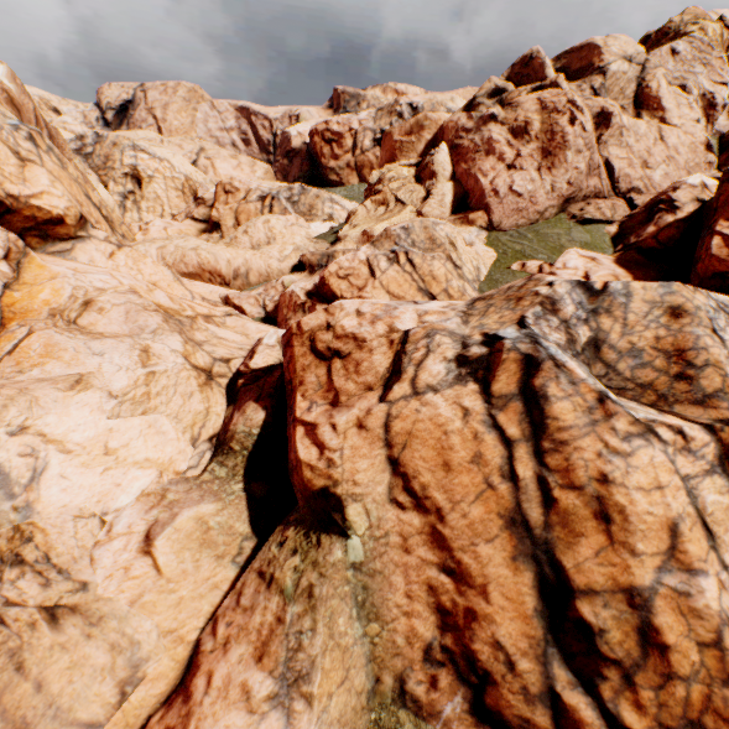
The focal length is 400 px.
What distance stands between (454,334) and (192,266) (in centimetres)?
1379

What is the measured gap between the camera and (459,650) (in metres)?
6.72

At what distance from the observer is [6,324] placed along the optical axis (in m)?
11.1

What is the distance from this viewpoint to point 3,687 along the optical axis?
231 inches

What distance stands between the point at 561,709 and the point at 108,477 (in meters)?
9.76

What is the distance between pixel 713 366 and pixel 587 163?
1480 cm

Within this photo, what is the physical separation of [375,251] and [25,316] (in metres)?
10.8

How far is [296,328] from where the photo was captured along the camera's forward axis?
33.0 ft

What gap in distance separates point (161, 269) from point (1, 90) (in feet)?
41.0

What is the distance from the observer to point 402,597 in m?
7.09

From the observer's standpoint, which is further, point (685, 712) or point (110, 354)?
point (110, 354)

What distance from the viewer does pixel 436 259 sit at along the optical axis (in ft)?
48.5

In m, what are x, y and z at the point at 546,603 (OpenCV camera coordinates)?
(2.93, 3.83, 6.30)

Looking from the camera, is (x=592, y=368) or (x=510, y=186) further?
(x=510, y=186)

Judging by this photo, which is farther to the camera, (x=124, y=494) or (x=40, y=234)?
(x=40, y=234)

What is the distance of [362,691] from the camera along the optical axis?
6.87 meters

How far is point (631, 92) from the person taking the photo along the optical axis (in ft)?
65.8

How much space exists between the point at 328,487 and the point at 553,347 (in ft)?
16.5

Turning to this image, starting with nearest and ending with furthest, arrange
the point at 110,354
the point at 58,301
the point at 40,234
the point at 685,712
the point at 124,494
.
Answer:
the point at 685,712 → the point at 124,494 → the point at 110,354 → the point at 58,301 → the point at 40,234

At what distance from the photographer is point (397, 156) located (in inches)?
907

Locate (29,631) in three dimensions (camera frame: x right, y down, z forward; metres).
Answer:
(-5.28, 4.21, 6.41)

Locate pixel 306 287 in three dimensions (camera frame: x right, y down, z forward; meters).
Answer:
(-2.29, -3.07, 15.83)

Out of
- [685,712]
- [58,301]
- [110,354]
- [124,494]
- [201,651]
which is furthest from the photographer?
[58,301]
